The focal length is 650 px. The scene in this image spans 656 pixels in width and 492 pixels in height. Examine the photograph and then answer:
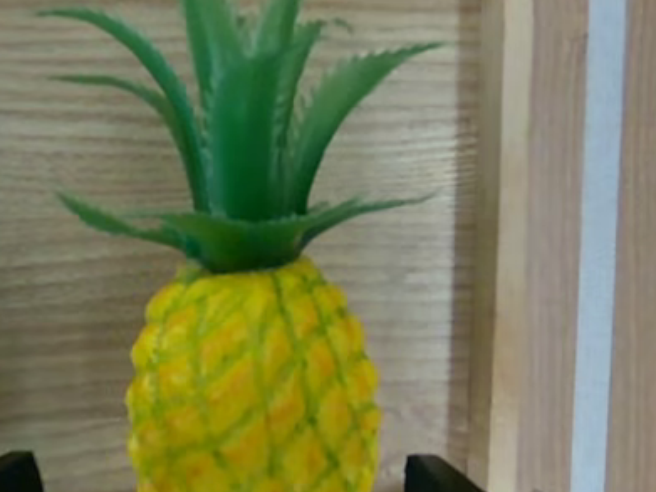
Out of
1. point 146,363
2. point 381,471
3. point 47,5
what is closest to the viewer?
point 146,363

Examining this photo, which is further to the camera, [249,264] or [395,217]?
[395,217]

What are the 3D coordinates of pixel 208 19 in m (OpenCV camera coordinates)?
(-0.023, -0.043, 0.127)

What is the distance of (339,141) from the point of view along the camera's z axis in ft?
0.594

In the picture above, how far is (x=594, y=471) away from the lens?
8.23 inches

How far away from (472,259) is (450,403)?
43mm

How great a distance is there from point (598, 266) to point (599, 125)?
4.3 centimetres

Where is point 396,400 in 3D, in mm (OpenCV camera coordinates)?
(20, 45, 188)

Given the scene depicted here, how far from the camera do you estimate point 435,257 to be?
18.7 centimetres

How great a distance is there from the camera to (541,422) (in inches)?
8.06

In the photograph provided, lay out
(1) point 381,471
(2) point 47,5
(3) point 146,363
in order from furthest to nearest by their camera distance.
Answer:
(1) point 381,471 > (2) point 47,5 > (3) point 146,363

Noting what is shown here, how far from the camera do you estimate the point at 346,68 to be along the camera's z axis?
13.2 centimetres

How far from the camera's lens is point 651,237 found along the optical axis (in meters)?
0.207

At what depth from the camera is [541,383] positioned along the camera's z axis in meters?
0.204

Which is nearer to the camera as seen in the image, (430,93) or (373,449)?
(373,449)

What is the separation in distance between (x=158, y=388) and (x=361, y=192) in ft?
0.271

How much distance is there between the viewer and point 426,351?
18.8cm

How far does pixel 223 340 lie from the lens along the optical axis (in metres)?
0.123

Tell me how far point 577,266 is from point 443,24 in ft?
0.273

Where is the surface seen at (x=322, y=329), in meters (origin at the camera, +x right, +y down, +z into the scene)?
(-0.001, 0.017, 0.130)

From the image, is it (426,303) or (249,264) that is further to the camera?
(426,303)

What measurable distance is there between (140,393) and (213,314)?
0.025 meters

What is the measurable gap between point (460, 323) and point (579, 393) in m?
0.051
